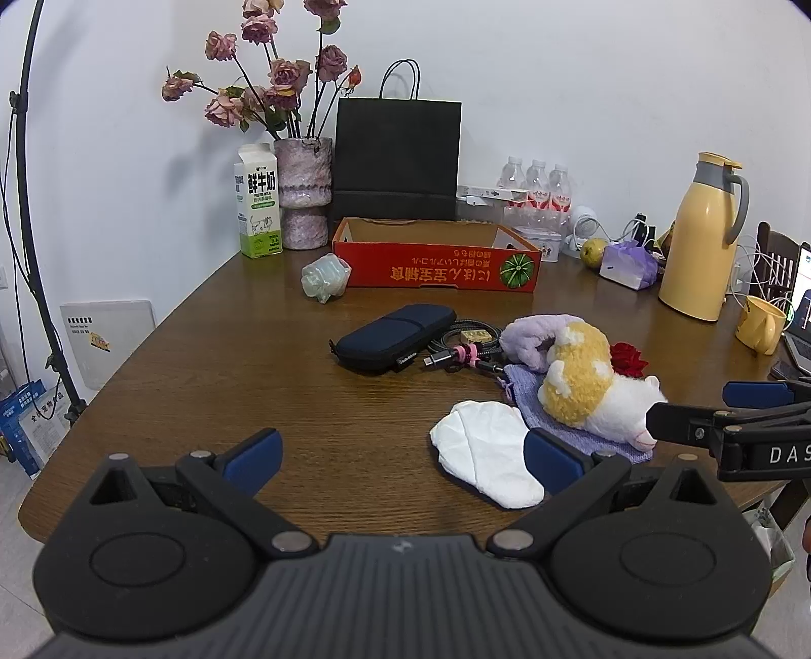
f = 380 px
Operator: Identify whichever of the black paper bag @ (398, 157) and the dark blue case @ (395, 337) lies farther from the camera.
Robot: the black paper bag
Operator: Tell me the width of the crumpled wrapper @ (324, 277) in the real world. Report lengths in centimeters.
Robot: 7.2 cm
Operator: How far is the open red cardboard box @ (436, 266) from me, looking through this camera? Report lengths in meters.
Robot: 0.562 m
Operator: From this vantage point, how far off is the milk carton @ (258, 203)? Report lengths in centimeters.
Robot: 67.1 cm
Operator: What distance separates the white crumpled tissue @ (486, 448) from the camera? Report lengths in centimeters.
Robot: 26.1 cm
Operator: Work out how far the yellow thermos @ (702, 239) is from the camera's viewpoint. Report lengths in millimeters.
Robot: 497 mm
